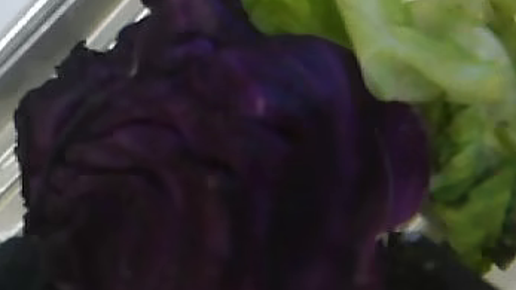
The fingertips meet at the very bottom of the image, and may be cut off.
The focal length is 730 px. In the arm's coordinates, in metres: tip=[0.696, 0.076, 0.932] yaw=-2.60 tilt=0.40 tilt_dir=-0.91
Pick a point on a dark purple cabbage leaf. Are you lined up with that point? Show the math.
Dark purple cabbage leaf: at (216, 167)
Spot straight below the gripper: (222, 243)
Error right in the picture ~ -0.001 m
Error up in the picture ~ 0.018 m
Picture right, in the arm's axes = (cos(yaw), sin(yaw)) = (cos(-2.60), sin(-2.60)) = (-0.857, -0.516)
Picture up, in the arm's axes = (-sin(yaw), cos(yaw)) = (0.516, -0.857)
Move = error right * picture right + error up * picture up = -0.001 * (-0.857, -0.516) + 0.018 * (0.516, -0.857) = (0.010, -0.015) m
Goal = tip + move = (0.696, 0.076) + (0.010, -0.015) = (0.706, 0.061) m
Distance to move = sqrt(0.010**2 + (-0.015)**2) = 0.018 m
Lined up (within 0.02 m)? 0.018 < 0.02, so yes
